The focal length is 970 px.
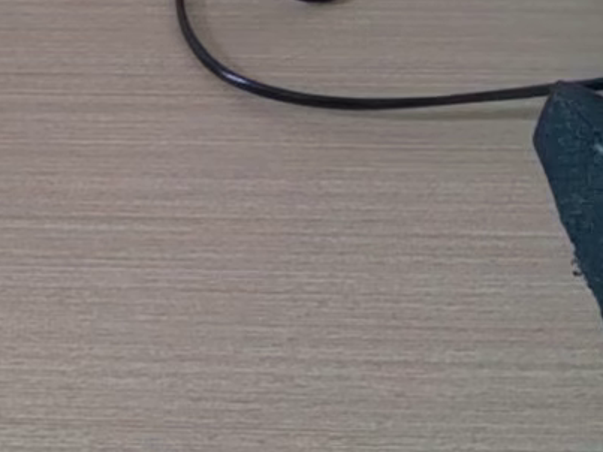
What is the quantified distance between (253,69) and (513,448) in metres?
0.157

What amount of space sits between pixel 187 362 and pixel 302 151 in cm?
9.2

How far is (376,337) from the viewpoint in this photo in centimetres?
27.1

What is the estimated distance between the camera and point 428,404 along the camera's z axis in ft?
0.851

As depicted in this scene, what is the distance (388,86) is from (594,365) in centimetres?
12.1

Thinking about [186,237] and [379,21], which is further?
[379,21]

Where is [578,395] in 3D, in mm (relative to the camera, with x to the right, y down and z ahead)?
(67, 42, 268)

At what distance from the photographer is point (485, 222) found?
0.307 m

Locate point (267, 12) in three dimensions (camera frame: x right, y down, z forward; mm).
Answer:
(-14, -82, 371)

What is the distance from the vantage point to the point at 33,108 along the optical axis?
0.317m

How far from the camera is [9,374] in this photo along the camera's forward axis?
0.245 meters

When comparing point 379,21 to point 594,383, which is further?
point 379,21

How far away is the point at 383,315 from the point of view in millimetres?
277

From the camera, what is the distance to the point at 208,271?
279mm

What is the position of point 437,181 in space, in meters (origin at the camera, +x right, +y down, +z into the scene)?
(0.041, -0.014, 0.317)

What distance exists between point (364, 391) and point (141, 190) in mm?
92

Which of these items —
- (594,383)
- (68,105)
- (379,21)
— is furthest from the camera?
(379,21)

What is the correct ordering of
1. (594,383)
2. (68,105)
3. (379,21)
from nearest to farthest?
(594,383) → (68,105) → (379,21)

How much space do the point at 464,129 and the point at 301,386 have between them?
12.1 cm

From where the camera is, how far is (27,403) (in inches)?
9.48

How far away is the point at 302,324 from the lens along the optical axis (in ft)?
0.888

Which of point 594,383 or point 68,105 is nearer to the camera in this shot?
point 594,383

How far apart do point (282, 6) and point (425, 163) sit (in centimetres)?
9.4
